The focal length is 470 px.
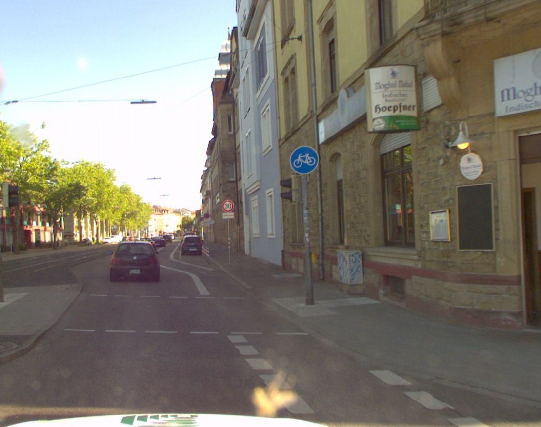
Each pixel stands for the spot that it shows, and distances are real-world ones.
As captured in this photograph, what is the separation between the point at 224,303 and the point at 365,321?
3.55 metres

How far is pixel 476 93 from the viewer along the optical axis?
8033mm

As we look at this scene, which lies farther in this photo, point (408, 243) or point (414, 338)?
point (408, 243)

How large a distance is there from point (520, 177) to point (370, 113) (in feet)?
7.62

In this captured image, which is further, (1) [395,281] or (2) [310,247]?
(2) [310,247]

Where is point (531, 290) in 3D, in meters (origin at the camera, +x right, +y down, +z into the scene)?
(4.15, 1.30, 9.16)

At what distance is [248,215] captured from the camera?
31.7 meters

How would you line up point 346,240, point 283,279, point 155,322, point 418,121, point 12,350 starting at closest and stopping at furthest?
point 12,350
point 155,322
point 418,121
point 346,240
point 283,279

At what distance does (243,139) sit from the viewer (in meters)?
29.4

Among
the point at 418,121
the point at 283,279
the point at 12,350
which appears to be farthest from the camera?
the point at 283,279

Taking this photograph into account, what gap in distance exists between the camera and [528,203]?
30.4 ft

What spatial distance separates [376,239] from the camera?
11.3 meters

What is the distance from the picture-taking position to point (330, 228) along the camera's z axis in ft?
47.4

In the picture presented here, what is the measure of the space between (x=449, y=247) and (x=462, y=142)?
5.52ft

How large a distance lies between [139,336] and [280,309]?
3937 mm

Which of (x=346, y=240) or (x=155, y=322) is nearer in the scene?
(x=155, y=322)

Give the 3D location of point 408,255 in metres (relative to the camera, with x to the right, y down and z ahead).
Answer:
(2.38, 0.79, 9.62)

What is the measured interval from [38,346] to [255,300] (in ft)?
20.6

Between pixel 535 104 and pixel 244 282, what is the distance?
31.8ft

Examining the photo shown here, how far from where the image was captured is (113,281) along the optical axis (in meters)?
15.1

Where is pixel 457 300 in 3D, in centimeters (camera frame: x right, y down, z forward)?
(271, 134, 812)

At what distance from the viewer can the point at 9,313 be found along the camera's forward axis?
847 centimetres

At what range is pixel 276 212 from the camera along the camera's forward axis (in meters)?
21.3
